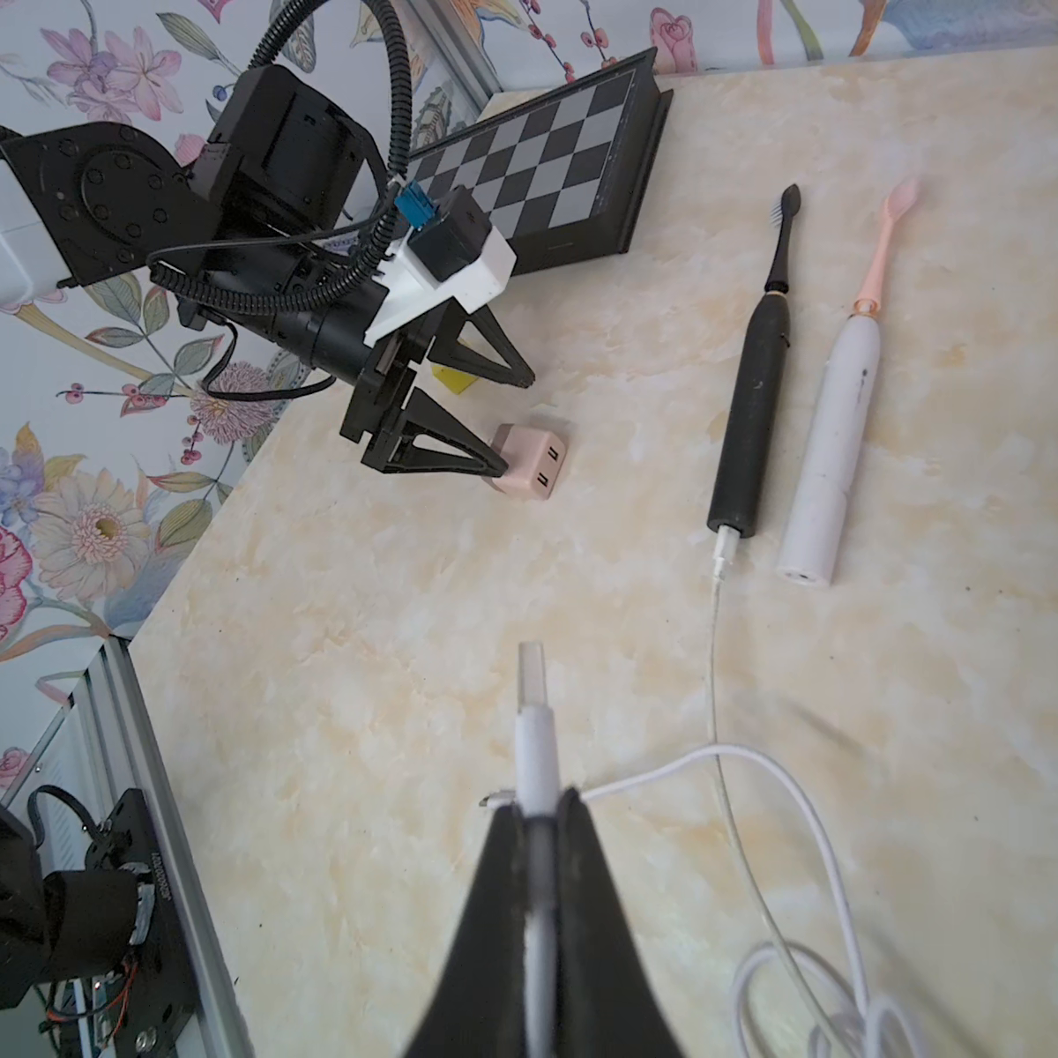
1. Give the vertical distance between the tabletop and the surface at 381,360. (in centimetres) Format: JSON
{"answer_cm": 13.3}
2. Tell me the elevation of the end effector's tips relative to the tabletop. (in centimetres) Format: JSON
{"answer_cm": 20.6}
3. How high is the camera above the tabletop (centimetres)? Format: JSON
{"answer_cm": 29.8}
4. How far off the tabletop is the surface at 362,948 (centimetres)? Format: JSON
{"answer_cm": 0.0}
